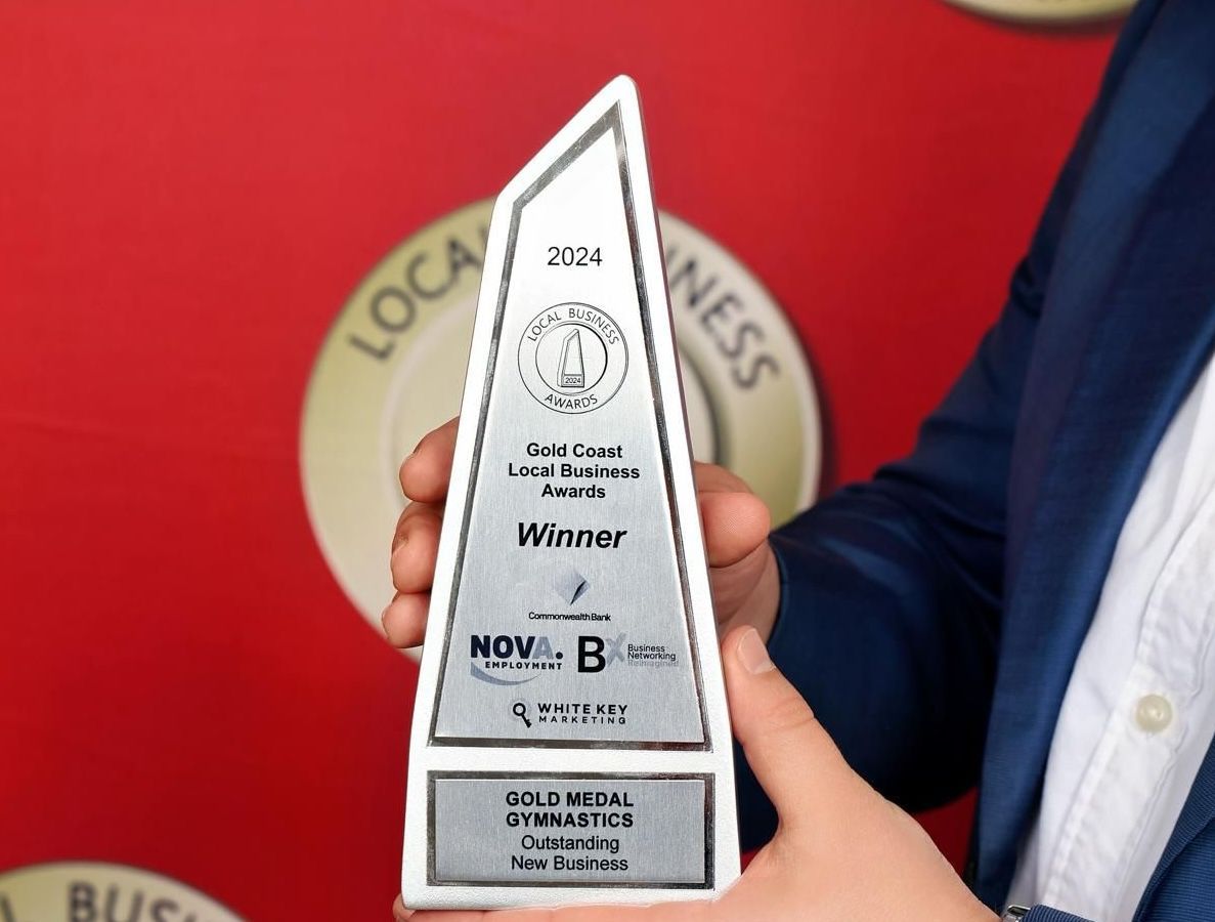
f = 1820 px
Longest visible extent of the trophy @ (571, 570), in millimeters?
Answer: 245
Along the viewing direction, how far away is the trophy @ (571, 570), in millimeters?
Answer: 550
